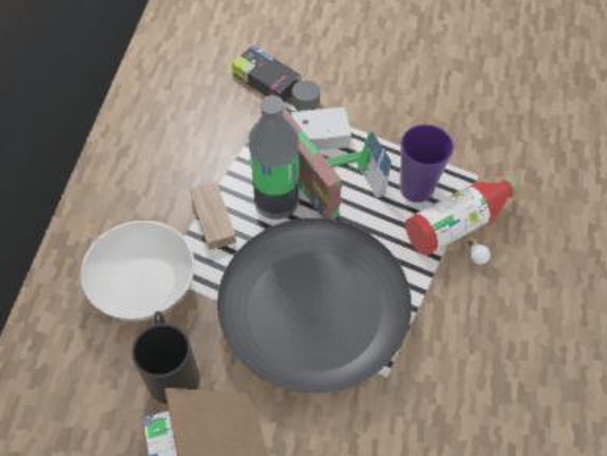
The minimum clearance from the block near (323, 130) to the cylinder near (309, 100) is 2.0 centimeters.
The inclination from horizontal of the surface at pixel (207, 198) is 0 deg.
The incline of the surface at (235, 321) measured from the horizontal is 26 deg.
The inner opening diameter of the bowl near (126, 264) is 14.9 centimeters.
